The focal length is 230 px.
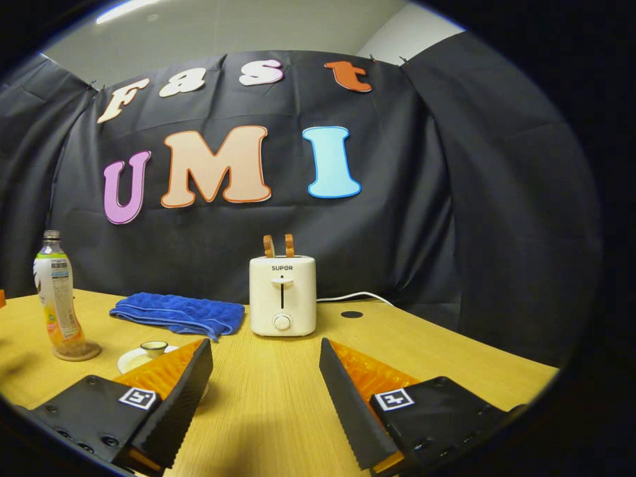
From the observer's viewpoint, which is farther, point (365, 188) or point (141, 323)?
point (365, 188)

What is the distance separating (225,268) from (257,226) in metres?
0.197

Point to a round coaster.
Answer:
[79, 353]

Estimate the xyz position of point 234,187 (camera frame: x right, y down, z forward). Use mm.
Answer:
(-278, -200, 699)

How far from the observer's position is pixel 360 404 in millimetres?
67

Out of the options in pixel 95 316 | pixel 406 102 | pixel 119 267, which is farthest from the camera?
pixel 406 102

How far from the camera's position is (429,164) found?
74.2cm

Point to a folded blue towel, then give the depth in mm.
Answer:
(179, 312), 409 mm

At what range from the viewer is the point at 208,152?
0.682 meters

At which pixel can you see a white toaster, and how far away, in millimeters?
(282, 296), 394 millimeters

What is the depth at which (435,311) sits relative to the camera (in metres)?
0.688

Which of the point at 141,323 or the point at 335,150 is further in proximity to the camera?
the point at 335,150

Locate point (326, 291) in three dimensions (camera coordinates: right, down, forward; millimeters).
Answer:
(33, 198, 715)

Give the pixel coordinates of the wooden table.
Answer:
(270,422)

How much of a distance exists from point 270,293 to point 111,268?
0.798m

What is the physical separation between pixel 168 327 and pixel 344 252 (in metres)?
0.558

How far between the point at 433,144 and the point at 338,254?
639 mm

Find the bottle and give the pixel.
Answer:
(58, 303)

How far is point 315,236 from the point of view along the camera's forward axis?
2.366ft

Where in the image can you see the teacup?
[152,351]

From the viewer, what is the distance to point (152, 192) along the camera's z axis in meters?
0.659

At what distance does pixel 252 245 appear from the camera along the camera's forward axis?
0.713 metres

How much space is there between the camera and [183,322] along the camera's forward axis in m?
0.368
